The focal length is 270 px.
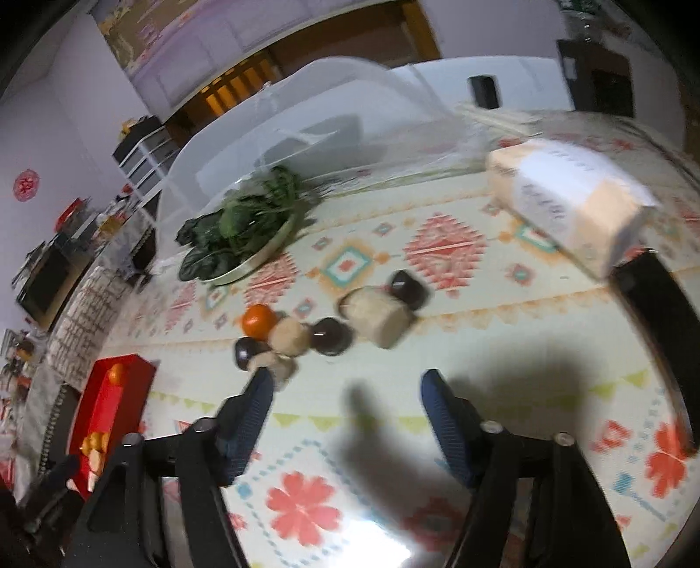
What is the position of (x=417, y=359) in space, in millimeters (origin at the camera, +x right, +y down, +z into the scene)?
(46, 37, 166)

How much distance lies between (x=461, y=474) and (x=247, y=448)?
7.1cm

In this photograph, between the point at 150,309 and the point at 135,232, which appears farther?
the point at 135,232

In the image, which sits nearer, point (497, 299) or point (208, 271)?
point (497, 299)

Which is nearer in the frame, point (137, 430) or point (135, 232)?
point (137, 430)

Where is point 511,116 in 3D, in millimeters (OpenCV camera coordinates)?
(271, -303, 299)

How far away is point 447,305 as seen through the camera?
0.182 meters

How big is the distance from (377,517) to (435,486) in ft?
0.120

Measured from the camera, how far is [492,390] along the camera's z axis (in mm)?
133

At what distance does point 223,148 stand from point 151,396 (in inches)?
17.51

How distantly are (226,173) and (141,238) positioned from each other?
1.330 m

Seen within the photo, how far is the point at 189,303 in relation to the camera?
0.342m

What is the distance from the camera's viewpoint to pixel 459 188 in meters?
0.262

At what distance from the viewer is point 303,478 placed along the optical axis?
142mm

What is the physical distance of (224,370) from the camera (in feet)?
0.752

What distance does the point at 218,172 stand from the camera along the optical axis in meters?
0.446

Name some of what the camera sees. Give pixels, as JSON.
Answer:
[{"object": "black phone", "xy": [656, 323]}, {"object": "tissue pack", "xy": [569, 206]}]

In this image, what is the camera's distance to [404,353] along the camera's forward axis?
0.568 feet
